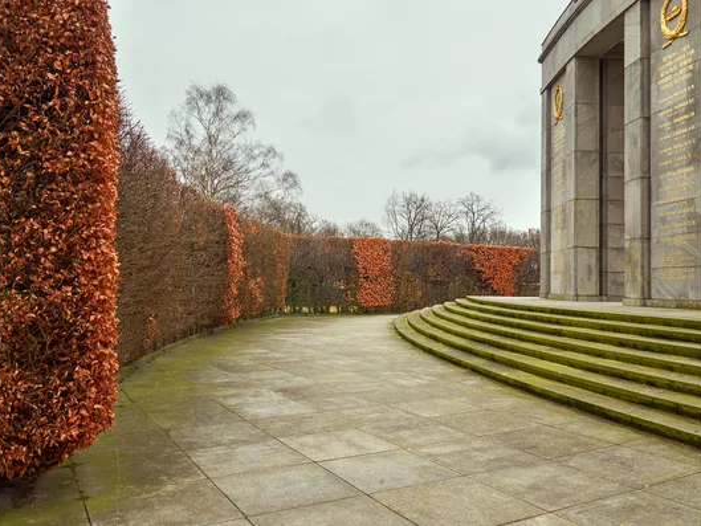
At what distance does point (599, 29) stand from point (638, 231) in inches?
226

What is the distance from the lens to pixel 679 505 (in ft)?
12.0

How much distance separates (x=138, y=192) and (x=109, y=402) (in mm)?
5091

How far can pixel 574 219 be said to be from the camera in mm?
15171

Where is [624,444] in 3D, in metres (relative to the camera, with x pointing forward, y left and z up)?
(5.04, -2.62, -1.74)

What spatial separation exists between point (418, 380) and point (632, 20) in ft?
33.5

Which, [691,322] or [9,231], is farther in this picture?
[691,322]

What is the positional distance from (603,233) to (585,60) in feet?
16.6

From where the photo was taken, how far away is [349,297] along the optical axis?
2372 cm

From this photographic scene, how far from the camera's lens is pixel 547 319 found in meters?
9.95

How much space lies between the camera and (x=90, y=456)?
4731 mm

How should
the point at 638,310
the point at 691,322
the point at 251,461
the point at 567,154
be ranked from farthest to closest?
the point at 567,154
the point at 638,310
the point at 691,322
the point at 251,461

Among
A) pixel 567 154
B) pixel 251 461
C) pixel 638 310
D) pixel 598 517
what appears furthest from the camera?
pixel 567 154

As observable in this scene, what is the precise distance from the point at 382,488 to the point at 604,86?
49.3 feet

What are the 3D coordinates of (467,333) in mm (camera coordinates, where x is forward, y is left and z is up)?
(11112, -2445, -1473)

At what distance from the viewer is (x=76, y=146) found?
154 inches

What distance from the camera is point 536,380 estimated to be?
743 cm

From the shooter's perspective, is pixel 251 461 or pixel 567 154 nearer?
pixel 251 461

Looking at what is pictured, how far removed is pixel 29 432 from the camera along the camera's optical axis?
3726 millimetres

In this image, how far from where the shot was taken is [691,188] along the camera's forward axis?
35.2ft

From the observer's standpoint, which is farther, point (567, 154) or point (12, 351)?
point (567, 154)

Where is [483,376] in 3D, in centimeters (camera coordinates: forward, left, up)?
(835, -209, -180)

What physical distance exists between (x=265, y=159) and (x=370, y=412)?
29.5 meters
